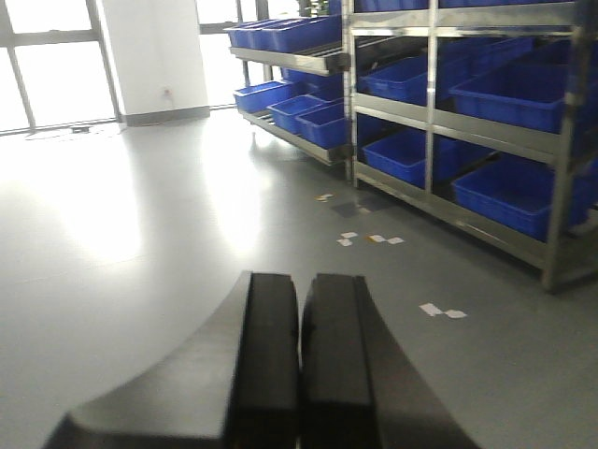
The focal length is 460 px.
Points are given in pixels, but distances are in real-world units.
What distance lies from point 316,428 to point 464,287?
5.877 feet

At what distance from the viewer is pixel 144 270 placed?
2.046 m

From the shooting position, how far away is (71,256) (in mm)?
2244

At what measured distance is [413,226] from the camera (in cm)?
211.9

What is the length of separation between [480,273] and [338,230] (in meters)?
0.633

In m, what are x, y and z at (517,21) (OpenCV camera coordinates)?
(0.725, -0.578, 1.468)

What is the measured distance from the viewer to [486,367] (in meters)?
1.385

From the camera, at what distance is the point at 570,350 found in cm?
141.4

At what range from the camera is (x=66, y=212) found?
2868mm

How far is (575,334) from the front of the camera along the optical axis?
1.468 meters

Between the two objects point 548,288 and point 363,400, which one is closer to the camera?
point 363,400

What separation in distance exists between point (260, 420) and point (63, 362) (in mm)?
1729

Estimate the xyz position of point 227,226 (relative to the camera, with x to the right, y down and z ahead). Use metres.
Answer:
(-0.307, 0.116, 2.375)

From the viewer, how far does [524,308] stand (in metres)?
1.609

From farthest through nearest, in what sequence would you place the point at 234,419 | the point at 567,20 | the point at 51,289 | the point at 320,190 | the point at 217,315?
the point at 320,190, the point at 51,289, the point at 567,20, the point at 217,315, the point at 234,419

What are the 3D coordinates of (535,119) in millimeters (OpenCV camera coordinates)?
(801, -274, 1500)

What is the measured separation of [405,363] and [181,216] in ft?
8.416

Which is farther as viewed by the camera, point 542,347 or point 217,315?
point 542,347

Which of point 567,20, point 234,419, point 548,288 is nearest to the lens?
point 234,419

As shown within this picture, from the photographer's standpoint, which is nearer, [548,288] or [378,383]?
[378,383]

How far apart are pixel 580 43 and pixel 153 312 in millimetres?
1666

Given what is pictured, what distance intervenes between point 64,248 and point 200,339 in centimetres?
253.4

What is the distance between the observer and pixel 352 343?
0.297 feet
